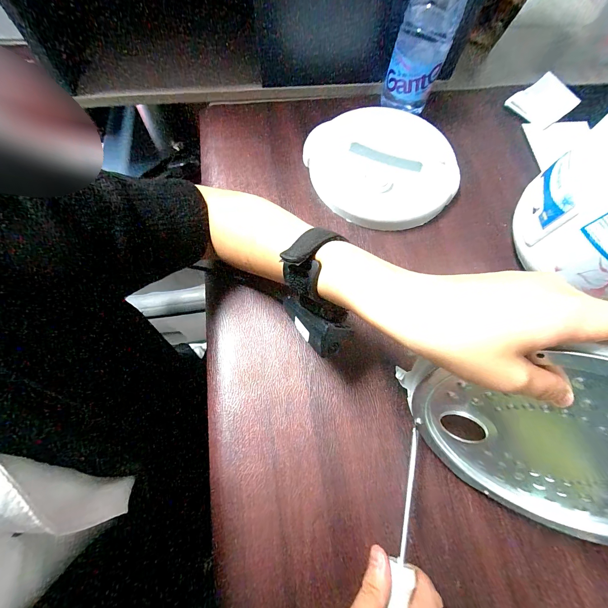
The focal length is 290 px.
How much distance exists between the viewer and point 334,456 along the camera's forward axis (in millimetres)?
290

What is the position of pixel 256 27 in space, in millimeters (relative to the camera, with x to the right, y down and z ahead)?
(-68, -395, 410)

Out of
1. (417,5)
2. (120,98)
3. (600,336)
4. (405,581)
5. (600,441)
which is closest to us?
(600,336)

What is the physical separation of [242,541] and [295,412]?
119 millimetres

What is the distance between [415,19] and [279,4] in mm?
176

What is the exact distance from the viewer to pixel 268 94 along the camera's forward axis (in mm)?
467

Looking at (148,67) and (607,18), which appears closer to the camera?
(148,67)

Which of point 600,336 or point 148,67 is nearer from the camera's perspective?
point 600,336

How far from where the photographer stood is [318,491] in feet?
0.908

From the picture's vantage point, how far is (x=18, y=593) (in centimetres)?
13.3

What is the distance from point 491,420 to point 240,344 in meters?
0.242

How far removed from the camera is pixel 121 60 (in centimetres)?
44.8

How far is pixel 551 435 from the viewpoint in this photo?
0.202 metres

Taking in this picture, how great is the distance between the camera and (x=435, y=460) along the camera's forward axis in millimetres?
283

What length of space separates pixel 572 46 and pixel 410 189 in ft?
1.940

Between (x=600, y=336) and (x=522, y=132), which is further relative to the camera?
(x=522, y=132)

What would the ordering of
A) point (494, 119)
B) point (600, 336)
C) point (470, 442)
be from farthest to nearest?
1. point (494, 119)
2. point (470, 442)
3. point (600, 336)

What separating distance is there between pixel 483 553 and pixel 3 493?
0.353 m

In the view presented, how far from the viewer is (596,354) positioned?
5.94 inches

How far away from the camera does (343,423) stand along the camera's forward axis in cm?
30.0

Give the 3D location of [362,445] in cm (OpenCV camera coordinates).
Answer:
(6.0, 14.5, 29.5)

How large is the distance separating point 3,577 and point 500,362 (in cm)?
25.8

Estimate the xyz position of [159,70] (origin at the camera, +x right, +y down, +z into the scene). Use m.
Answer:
(-0.239, -0.385, 0.474)
